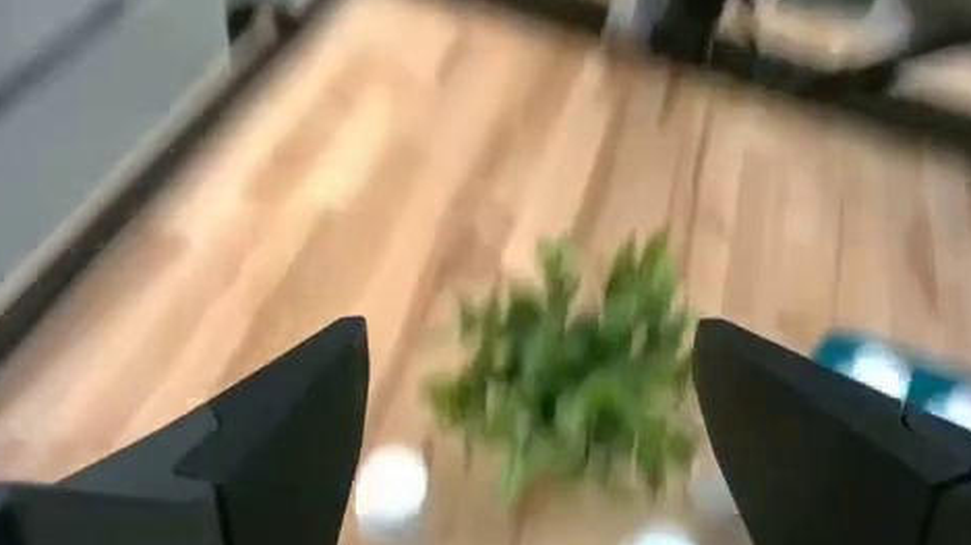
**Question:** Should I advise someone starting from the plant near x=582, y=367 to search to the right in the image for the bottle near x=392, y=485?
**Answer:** no

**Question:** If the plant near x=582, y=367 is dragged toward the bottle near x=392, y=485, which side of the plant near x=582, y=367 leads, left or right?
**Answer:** left

